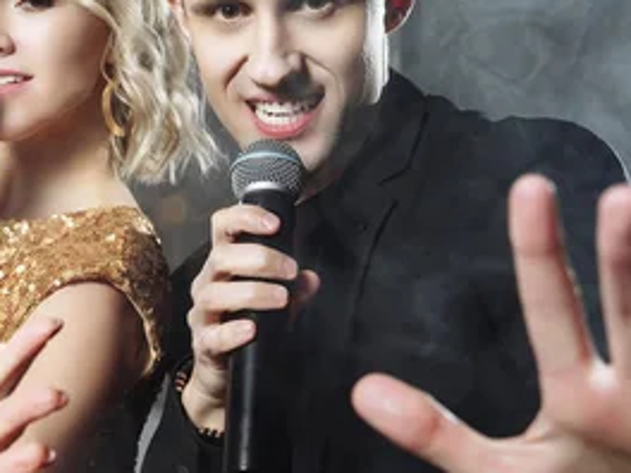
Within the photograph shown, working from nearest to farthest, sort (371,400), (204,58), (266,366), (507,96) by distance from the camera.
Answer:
(371,400), (266,366), (204,58), (507,96)

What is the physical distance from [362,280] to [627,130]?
466mm

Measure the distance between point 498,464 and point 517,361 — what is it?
0.41 metres

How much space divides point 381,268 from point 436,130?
0.14m

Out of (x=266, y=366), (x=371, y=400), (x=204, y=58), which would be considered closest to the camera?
(x=371, y=400)

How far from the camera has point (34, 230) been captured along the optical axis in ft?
4.31

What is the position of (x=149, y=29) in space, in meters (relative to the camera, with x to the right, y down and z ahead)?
(-0.17, -0.21, 1.33)

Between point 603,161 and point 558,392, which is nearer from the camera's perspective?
point 558,392

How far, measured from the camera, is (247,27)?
1207 mm

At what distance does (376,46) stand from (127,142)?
0.91 feet

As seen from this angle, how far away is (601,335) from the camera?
115cm

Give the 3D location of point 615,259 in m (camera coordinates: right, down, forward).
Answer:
(0.16, 0.01, 0.75)

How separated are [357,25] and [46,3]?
0.31m

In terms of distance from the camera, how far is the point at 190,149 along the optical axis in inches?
54.1

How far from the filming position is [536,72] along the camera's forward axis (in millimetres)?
1572

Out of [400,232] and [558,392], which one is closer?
[558,392]

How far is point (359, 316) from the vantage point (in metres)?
1.27

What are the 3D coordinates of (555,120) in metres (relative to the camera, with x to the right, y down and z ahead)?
(0.23, -0.11, 1.31)

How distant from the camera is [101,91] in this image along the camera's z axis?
1.34 metres

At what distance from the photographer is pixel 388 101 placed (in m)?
1.28

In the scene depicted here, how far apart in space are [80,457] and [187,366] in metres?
0.13

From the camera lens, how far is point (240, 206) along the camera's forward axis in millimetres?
1042
